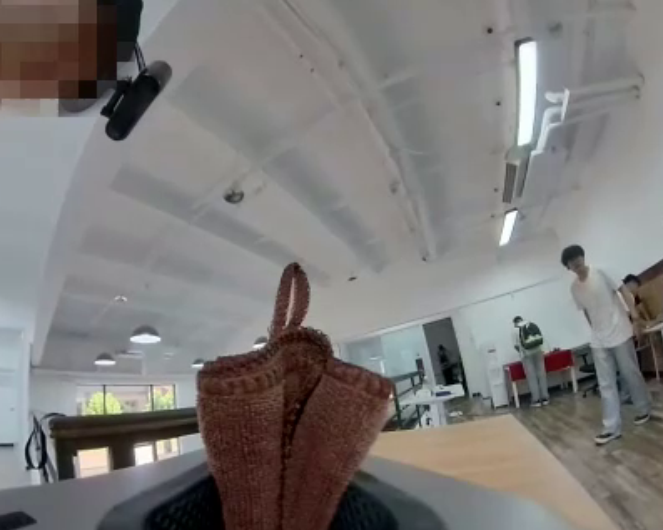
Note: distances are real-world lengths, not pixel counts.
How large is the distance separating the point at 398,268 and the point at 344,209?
293.7 cm

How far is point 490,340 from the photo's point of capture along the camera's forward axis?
4988 millimetres

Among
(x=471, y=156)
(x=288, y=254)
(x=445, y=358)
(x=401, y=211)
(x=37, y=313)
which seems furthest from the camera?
(x=445, y=358)

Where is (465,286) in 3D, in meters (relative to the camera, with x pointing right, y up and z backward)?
(3.085, -0.401, -5.746)

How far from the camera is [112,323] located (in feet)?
17.838

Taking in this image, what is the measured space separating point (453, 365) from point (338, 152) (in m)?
5.759

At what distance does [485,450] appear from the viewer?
25.71 inches

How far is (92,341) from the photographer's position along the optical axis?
5.209 m

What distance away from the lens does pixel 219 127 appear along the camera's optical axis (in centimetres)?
251.2

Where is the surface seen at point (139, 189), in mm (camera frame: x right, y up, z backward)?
(-2480, 1146, -2806)

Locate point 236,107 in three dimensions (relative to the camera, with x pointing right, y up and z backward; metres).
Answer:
(-0.889, 1.665, -2.383)

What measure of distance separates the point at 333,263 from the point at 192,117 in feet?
13.526

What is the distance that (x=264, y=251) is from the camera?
15.930ft

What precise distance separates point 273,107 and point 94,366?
818.3 centimetres

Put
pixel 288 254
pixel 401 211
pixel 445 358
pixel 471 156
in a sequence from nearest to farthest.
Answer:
pixel 471 156
pixel 401 211
pixel 288 254
pixel 445 358

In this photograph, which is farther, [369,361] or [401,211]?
[369,361]

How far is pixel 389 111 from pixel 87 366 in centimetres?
912.6

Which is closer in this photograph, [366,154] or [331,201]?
[366,154]

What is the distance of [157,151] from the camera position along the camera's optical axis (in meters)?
2.475

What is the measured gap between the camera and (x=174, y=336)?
6.796 m

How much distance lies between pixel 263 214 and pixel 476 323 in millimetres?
4894

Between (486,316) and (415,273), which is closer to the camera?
(486,316)

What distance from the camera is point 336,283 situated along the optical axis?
6.907 m
